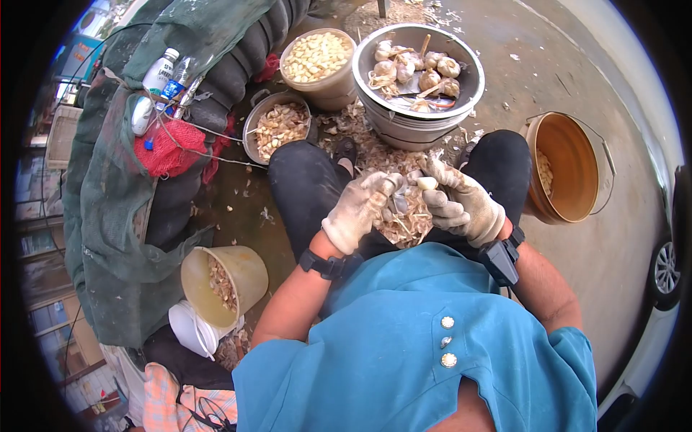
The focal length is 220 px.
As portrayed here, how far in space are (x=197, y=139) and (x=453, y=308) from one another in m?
0.56

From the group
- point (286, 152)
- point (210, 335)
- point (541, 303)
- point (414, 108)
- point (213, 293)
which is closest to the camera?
point (541, 303)

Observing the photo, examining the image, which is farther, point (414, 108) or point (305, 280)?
point (414, 108)

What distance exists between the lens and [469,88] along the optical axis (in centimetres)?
41.7

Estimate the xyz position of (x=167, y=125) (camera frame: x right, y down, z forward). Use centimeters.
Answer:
(-39.9, -20.4, 31.5)

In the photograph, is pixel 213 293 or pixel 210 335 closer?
pixel 210 335

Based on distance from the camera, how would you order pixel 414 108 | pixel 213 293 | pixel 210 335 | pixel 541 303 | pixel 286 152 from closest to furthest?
pixel 541 303, pixel 286 152, pixel 414 108, pixel 210 335, pixel 213 293

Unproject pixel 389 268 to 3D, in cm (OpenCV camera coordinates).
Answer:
(5.5, 7.2, 32.4)

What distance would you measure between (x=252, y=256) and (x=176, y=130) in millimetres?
602

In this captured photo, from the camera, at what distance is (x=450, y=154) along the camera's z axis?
751 millimetres

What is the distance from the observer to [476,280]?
0.31 m

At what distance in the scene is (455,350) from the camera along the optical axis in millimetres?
165

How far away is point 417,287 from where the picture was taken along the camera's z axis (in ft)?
0.94

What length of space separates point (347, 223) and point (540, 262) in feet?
0.95

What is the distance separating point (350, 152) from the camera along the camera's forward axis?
0.75 metres

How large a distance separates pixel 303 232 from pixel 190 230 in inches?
36.57

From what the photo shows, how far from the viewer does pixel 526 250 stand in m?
0.24

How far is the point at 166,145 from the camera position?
32.5cm

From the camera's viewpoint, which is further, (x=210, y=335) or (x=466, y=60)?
(x=210, y=335)

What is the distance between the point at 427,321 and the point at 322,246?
17.1cm

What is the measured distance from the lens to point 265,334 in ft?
0.93

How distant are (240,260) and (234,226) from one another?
0.783ft

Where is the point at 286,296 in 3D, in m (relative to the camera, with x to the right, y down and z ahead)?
(-0.097, 0.110, 0.297)
